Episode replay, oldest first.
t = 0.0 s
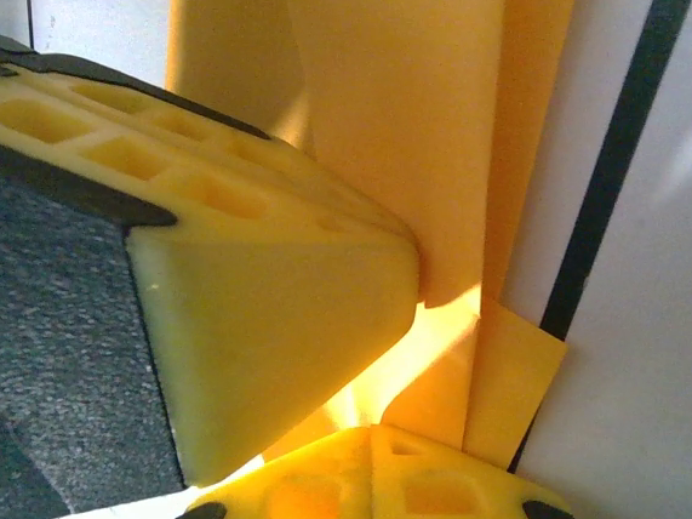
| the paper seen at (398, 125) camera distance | 0.074 meters |
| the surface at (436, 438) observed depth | 0.078 meters |
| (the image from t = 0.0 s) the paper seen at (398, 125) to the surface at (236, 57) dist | 0.046 meters |
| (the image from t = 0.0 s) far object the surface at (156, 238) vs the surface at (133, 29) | the surface at (133, 29) |
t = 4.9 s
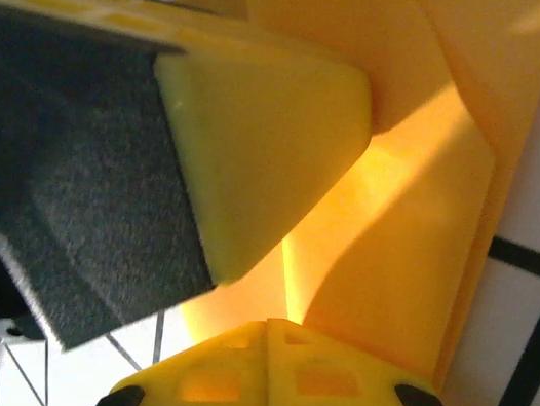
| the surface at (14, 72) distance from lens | 0.045 meters |
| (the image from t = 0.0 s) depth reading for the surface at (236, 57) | 0.101 meters |
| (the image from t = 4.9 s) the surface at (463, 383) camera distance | 0.078 meters |
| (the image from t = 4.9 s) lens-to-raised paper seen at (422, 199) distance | 0.076 meters |
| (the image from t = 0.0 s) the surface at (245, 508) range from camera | 0.062 meters |
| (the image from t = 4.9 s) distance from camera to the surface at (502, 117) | 0.066 meters |
